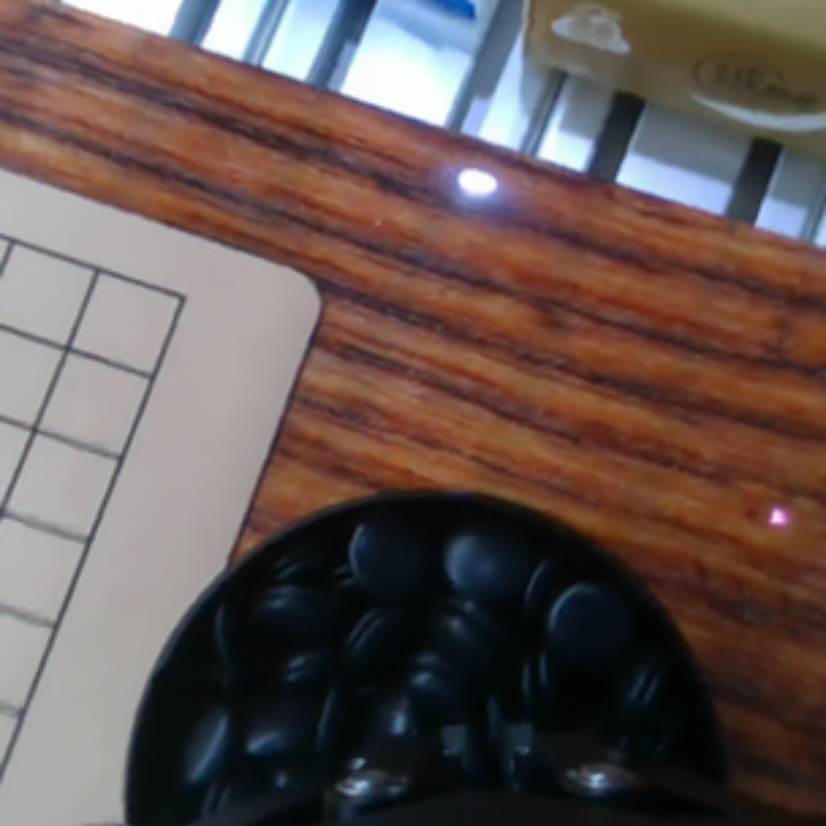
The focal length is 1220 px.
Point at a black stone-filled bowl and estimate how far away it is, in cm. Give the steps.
Position in the image: (425, 612)
Opposite edges: (152, 673), (674, 627)
Apparent span = √((674 − 152)² + (673 − 627)²) = 524 px
Actual span ≈ 11.3 cm
Depth = focal length × actual span / apparent span = 1220 × 11.3 / 524 = 26.3 cm
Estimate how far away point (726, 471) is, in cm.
32.0
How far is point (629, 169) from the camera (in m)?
0.335
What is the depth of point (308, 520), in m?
0.270
